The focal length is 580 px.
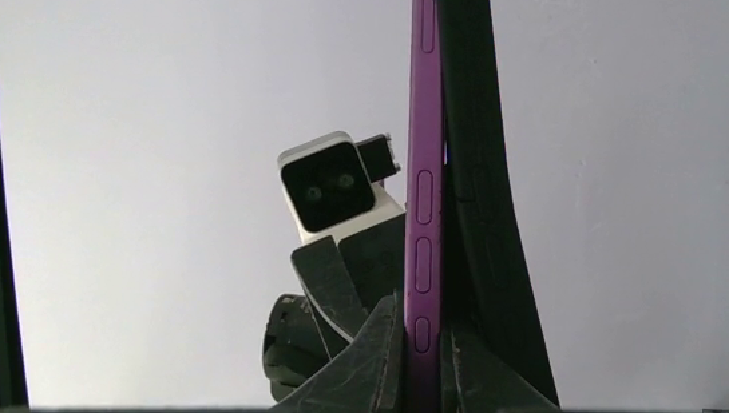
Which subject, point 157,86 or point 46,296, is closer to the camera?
point 157,86

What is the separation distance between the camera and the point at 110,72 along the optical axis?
30.98 inches

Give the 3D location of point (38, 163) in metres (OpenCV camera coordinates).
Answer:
(-0.425, -0.054, 0.820)

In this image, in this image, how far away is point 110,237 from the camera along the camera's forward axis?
2.650 ft

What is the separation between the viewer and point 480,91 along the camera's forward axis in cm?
11.7

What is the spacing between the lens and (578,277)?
26.72 inches

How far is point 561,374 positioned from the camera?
2.274 ft

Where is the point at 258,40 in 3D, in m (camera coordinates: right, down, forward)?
(-0.125, -0.200, 0.740)

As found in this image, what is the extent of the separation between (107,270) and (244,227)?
203 millimetres

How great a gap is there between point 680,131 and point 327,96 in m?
0.422

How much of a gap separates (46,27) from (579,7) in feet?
2.176

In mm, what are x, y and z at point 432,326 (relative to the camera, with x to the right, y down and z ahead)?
(14, 24, 114)

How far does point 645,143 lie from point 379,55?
332 millimetres

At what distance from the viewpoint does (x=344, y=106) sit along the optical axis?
72.3 centimetres

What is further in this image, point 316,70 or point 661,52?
point 316,70

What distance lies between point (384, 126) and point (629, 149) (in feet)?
0.962

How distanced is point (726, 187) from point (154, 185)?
709 mm

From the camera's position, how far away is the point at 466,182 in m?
0.116

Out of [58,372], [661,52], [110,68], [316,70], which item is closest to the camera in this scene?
[661,52]

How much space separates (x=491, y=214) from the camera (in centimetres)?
11.5

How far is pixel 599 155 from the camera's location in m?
0.662

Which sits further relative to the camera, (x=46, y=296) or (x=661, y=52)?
(x=46, y=296)

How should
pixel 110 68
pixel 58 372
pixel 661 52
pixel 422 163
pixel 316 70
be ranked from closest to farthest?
pixel 422 163 → pixel 661 52 → pixel 316 70 → pixel 110 68 → pixel 58 372
